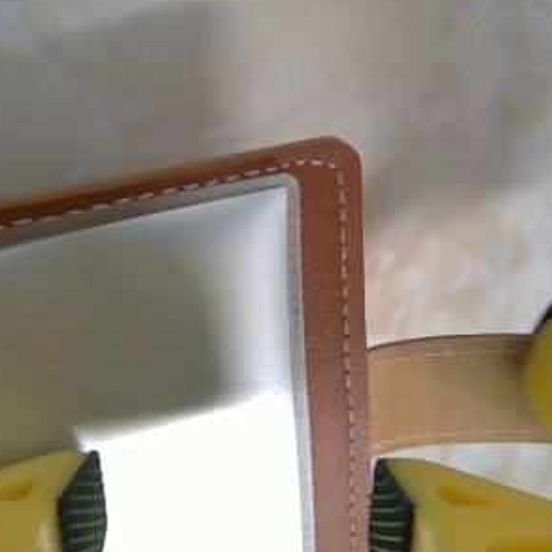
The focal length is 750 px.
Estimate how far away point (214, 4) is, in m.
0.119
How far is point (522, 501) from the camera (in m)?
0.077
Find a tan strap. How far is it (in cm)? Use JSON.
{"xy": [439, 388], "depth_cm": 13.4}
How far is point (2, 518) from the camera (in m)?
0.073
